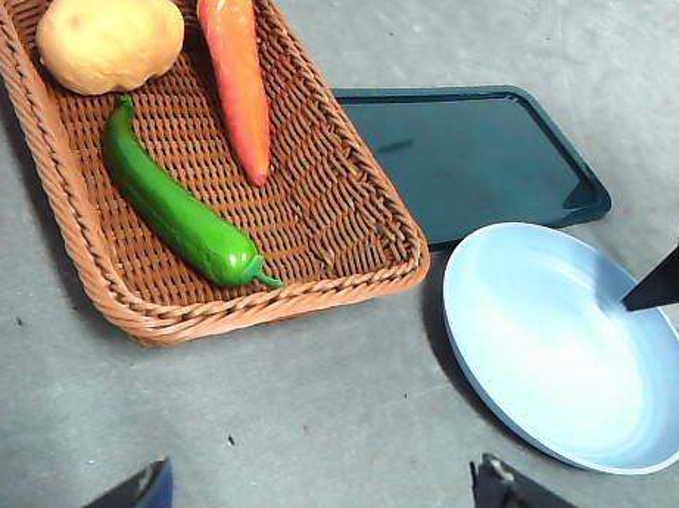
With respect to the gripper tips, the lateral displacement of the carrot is 56 mm to the left.
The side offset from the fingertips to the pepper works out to 80 mm to the left.
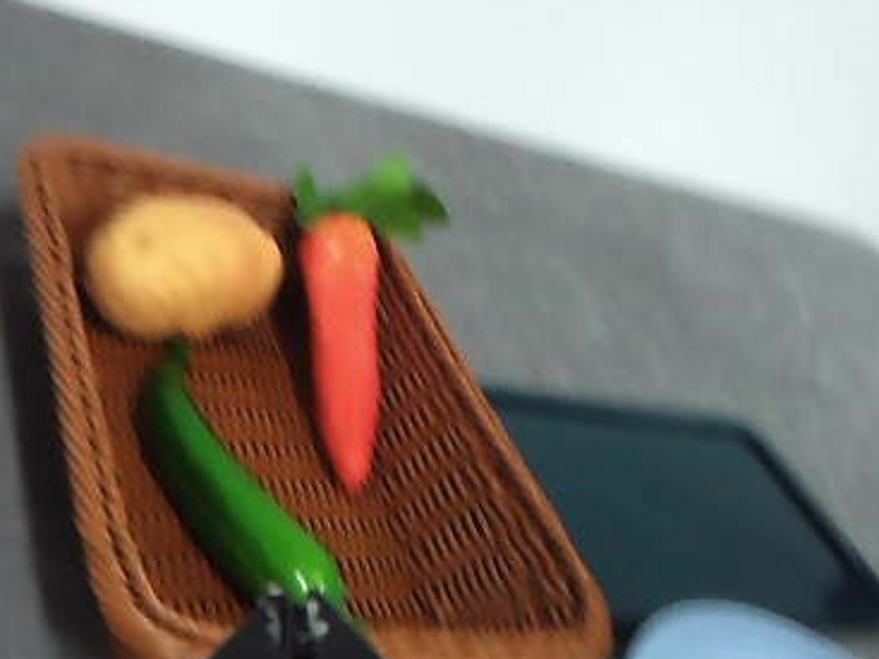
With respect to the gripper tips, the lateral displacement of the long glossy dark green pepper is 27 mm to the left.
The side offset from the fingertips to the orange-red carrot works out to 19 mm to the right.
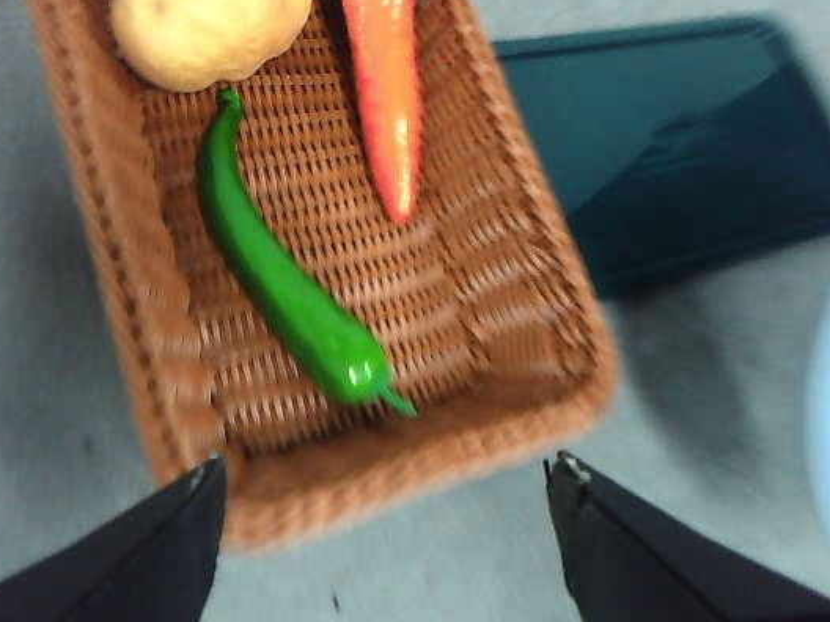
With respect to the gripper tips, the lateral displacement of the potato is 75 mm to the left.
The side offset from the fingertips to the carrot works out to 4 mm to the left.
